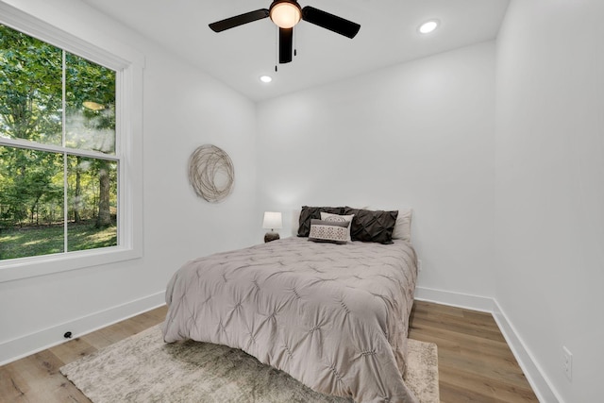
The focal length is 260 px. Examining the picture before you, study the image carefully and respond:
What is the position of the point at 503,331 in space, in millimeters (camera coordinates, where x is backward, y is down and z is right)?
(-2221, 1099, 1700)

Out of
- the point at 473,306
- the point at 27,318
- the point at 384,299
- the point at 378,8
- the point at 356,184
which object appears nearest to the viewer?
the point at 384,299

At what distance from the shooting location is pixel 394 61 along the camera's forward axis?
3.19m

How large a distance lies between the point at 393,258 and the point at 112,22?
10.8 feet

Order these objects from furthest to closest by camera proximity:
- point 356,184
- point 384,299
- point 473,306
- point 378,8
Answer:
point 356,184 > point 473,306 > point 378,8 > point 384,299

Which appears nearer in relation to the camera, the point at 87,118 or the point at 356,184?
the point at 87,118

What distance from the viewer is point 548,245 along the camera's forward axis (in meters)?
1.45

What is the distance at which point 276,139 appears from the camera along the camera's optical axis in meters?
4.15

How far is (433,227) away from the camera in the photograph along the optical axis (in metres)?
2.99

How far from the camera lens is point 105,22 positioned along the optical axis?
2.39 m

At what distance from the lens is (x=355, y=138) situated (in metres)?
3.50

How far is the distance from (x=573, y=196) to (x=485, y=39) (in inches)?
93.7

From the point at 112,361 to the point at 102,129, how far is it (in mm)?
2004

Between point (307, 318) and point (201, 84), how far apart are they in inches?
125

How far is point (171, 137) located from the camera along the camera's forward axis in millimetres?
2984

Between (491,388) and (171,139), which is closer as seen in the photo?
(491,388)

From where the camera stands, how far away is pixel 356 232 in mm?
2965

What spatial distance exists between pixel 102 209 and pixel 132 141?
2.37 feet

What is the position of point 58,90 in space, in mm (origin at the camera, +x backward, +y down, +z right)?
(-2199, -930, -2030)

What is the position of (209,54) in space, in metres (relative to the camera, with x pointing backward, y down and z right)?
(-3.04, -1.70, -1.06)

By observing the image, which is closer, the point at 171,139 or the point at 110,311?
the point at 110,311

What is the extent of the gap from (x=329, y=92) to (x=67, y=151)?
9.88 feet

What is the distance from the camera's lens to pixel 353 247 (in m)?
2.57
